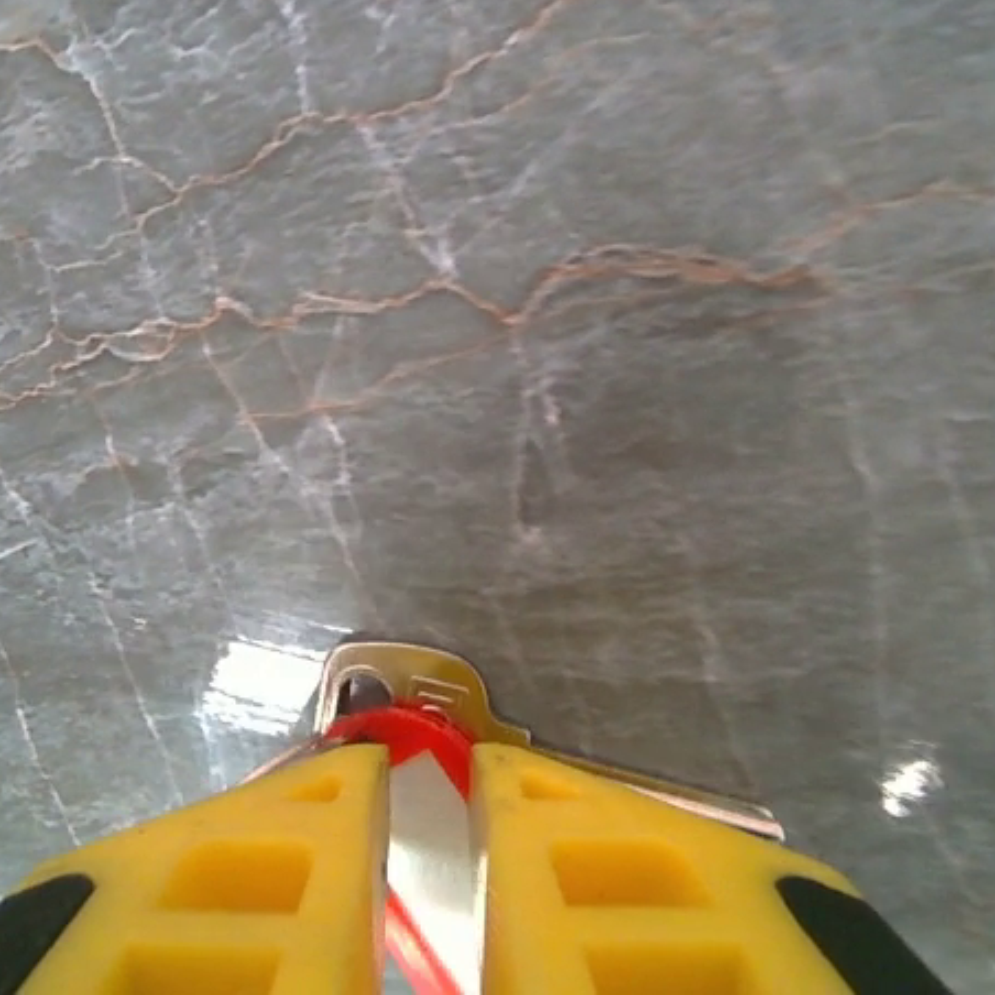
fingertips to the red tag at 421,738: 6 millimetres
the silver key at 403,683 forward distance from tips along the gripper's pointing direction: 10 millimetres
